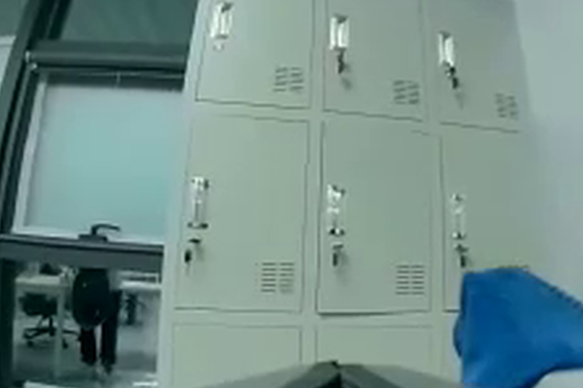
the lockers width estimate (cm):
26.8
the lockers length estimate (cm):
44.2
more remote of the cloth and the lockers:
lockers
